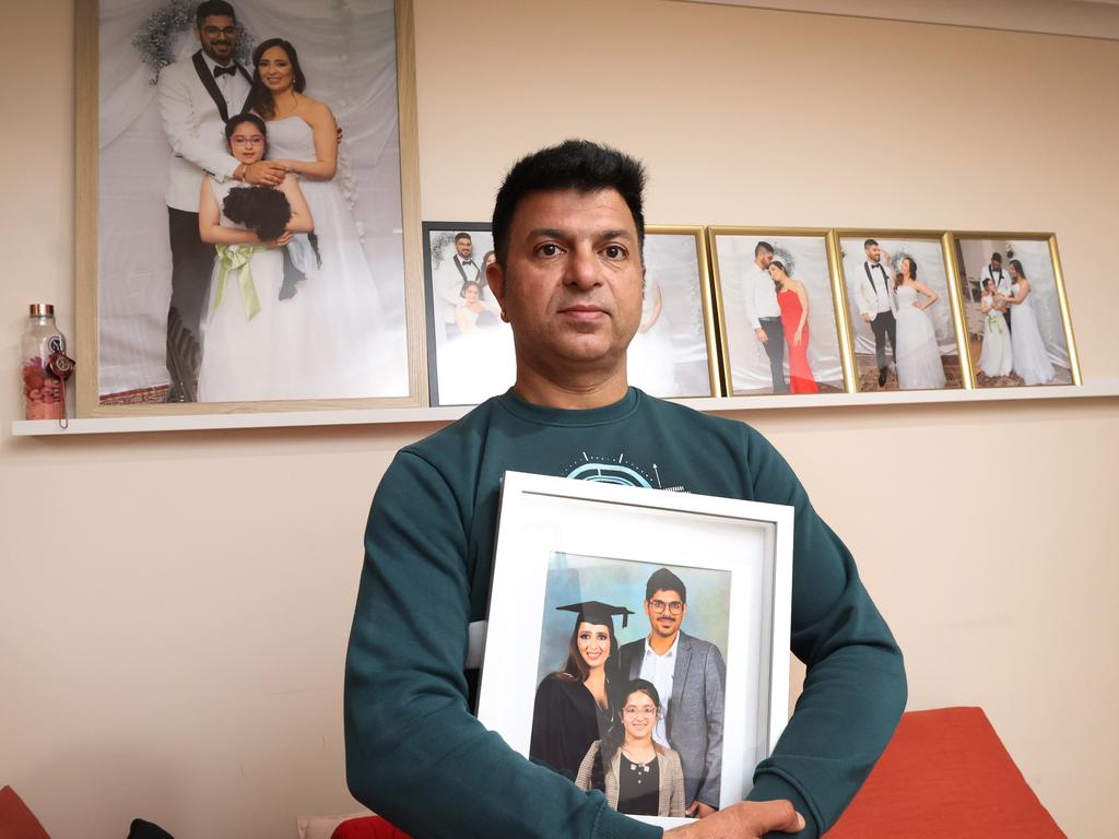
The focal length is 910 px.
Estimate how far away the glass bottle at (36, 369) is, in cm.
213.5
